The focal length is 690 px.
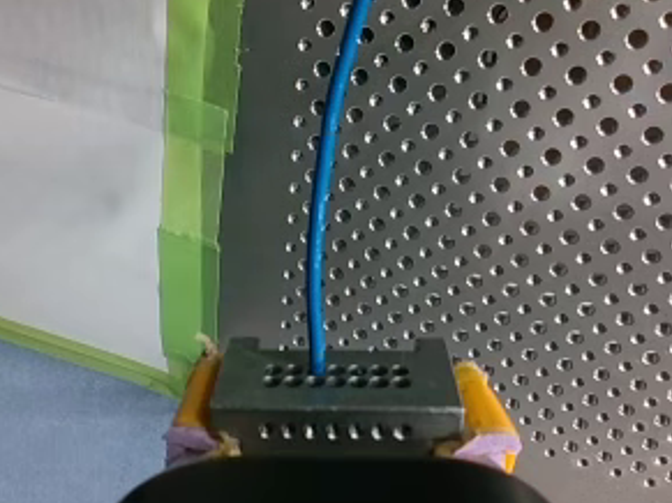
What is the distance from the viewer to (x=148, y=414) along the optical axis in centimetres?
59.8

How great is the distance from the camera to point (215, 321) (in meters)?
0.470

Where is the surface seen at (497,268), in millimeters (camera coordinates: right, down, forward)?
(90, 10, 387)

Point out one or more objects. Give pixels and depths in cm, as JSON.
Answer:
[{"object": "green tape", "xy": [199, 158], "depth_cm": 40.8}, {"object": "connector", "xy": [333, 384], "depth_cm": 11.8}, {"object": "perforated table", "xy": [585, 215], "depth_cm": 35.2}]

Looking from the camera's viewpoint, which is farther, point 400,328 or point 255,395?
point 400,328

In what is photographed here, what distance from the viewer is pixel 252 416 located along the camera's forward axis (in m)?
0.111

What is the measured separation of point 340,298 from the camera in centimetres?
42.6

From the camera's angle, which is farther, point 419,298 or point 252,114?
point 419,298

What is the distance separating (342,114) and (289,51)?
0.041m

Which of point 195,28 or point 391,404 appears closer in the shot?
point 391,404

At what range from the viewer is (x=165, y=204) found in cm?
43.3

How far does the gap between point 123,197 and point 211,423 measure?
1.165ft

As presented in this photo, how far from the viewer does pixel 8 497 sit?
25.35 inches

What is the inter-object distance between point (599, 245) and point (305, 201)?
0.160 metres

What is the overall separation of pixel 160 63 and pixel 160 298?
0.164 m

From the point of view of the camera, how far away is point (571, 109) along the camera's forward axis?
1.079ft

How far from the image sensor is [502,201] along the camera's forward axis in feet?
1.188

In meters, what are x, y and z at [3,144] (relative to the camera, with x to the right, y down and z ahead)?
(-0.220, -0.071, 0.464)
